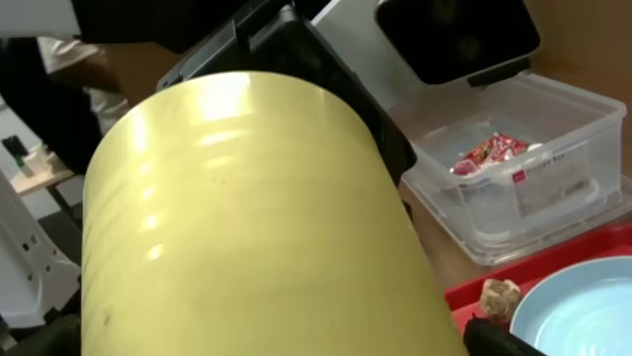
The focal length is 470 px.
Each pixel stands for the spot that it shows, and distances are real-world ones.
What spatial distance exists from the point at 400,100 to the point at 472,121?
65.9cm

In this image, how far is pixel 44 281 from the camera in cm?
38.9

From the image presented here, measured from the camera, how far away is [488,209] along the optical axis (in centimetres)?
49.7

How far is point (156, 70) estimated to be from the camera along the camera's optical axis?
2.630 ft

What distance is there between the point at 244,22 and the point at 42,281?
0.34 m

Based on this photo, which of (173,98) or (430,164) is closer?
(173,98)

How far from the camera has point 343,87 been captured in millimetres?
156

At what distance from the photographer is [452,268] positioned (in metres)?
0.54

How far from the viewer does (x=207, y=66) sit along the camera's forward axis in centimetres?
16.7

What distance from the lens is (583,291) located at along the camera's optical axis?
43.7 cm

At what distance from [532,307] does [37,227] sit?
43.7cm

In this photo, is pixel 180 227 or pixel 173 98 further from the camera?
pixel 173 98

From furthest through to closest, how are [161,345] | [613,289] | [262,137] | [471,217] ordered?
[471,217]
[613,289]
[262,137]
[161,345]

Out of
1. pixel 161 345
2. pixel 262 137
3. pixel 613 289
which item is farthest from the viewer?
pixel 613 289

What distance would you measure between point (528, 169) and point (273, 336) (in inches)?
18.30

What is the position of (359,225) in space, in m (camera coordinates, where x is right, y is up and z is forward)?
(0.007, -0.008, 0.082)

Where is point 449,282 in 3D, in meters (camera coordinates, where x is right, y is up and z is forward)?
(0.142, -0.112, 0.521)

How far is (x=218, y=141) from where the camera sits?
87mm

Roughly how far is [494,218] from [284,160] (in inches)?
18.10

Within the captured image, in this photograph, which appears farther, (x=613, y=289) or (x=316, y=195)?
(x=613, y=289)

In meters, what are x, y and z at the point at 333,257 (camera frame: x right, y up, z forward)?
(0.003, -0.012, 0.074)

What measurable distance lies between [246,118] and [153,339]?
0.04 meters

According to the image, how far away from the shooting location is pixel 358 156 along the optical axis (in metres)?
0.10
